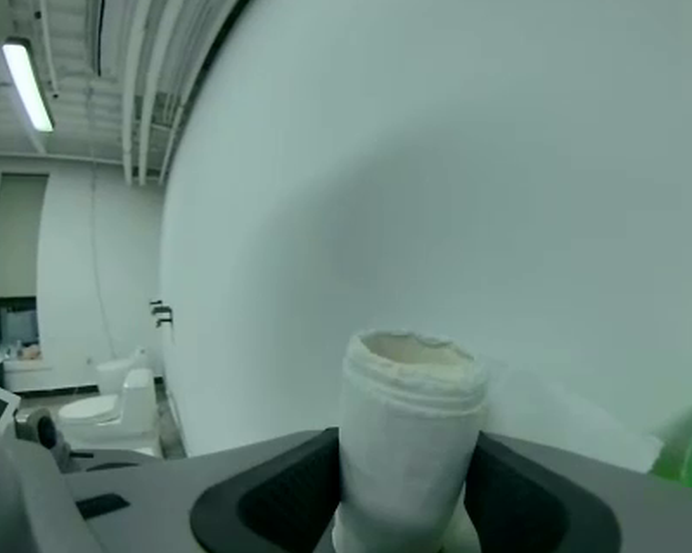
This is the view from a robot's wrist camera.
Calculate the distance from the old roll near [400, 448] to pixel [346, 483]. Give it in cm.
3.6 cm
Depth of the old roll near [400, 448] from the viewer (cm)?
7.0 cm
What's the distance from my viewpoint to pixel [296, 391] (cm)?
23.5 cm
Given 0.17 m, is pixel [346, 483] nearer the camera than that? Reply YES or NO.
YES
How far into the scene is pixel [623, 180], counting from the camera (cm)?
5.9 cm
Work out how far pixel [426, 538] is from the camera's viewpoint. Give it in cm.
7.4 cm
